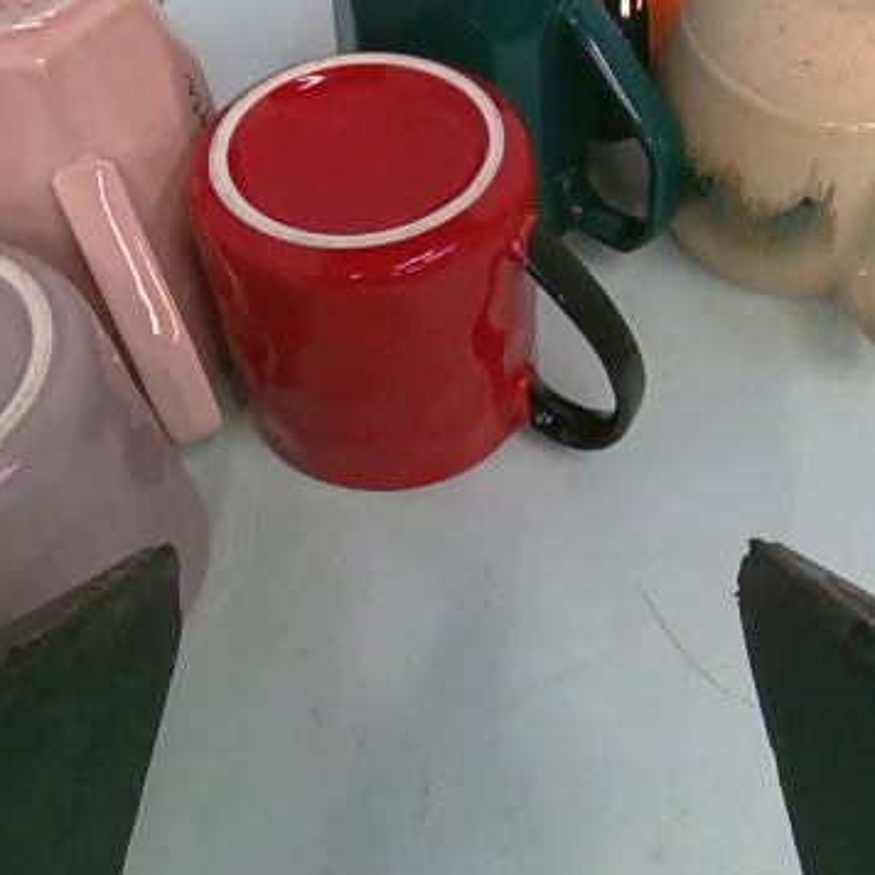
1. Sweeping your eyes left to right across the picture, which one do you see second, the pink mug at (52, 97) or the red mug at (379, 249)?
the red mug
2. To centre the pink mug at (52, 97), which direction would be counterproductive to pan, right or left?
right
